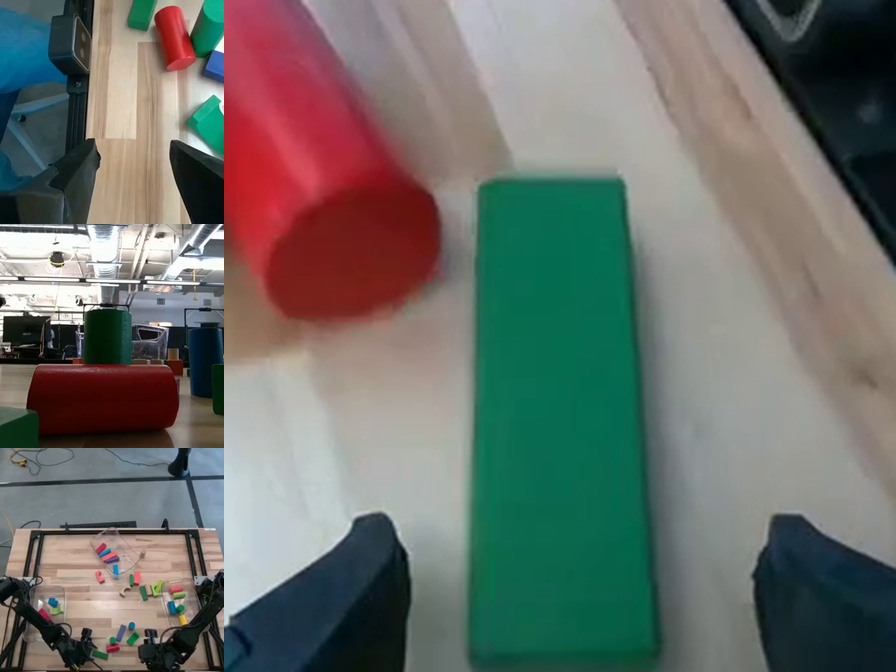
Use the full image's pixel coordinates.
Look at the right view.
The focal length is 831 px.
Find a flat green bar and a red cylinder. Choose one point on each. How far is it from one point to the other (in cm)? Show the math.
Flat green bar: pixel (562, 422), depth ≈ 11.0 cm
Red cylinder: pixel (291, 139), depth ≈ 11.5 cm
Offset across the image ≈ 5.4 cm
Depth offset = 11.5 − 11.0 = 0.5 cm
Straight-line distance = √(offset across the image² + depth offset²) = √(5.4² + 0.5²) = 5.4 cm
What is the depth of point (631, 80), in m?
0.16
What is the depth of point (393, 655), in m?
0.09
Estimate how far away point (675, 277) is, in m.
0.14
